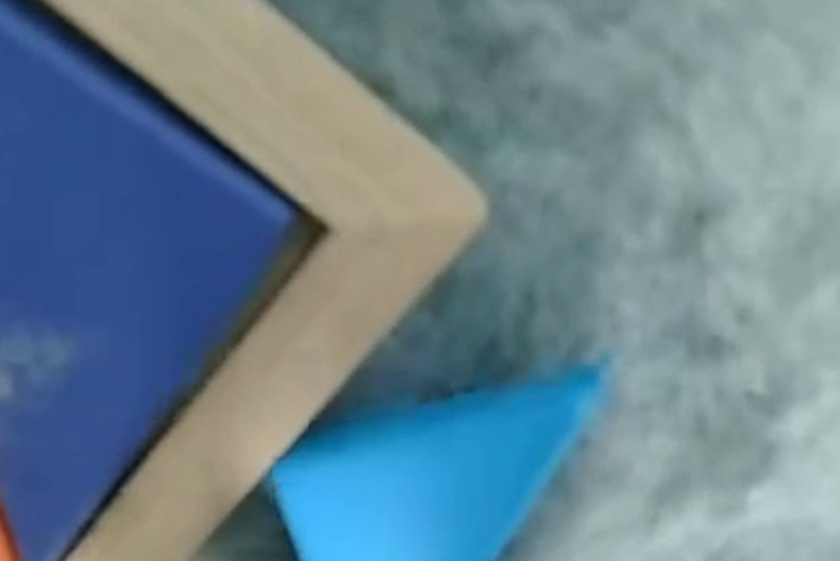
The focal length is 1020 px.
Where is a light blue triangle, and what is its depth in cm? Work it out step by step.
Pixel: (430, 491)
Opposite edges: (323, 428), (501, 550)
Size in the image = sqrt((501 - 323)^2 + (550 - 428)^2) = 216 px
Physical size ≈ 2.2 cm
Distance from the camera = focal length * physical size / size in the image = 1020 * 2.2 / 216 = 10.4 cm
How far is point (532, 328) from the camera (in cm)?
10.3
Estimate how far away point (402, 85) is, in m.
0.094
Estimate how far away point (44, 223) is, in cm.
9.1
